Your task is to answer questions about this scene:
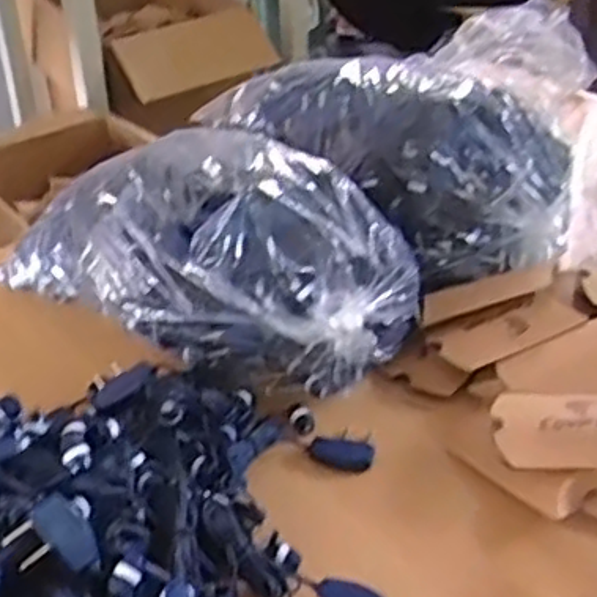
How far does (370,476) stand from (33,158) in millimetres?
1438

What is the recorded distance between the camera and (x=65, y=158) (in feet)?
5.893

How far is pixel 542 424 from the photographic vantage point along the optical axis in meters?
0.482

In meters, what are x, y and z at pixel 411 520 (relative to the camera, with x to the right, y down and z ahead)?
(0.058, 0.115, 0.476)

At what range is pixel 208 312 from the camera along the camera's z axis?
50.6 centimetres

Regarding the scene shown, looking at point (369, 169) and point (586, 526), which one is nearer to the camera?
point (586, 526)

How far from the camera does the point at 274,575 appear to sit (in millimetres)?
421

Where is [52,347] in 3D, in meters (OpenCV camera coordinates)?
(-0.167, 0.033, 0.593)

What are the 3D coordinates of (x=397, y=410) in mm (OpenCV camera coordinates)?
(58, 66, 538)

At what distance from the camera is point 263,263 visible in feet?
1.619

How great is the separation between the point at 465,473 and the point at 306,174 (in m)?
0.198

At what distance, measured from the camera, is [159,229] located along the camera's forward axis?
51.8 centimetres

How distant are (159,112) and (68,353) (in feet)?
4.628

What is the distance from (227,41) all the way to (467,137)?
1.522 meters

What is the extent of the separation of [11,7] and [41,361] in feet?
6.340

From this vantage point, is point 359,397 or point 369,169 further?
point 369,169

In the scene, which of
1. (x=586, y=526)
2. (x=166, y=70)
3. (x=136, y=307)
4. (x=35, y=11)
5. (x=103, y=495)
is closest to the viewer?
(x=103, y=495)

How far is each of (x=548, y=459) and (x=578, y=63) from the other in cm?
53.6

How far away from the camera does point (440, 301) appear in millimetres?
583

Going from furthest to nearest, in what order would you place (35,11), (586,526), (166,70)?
(35,11) → (166,70) → (586,526)

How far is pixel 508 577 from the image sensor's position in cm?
43.5

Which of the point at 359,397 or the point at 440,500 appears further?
the point at 359,397

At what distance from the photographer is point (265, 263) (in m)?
0.494
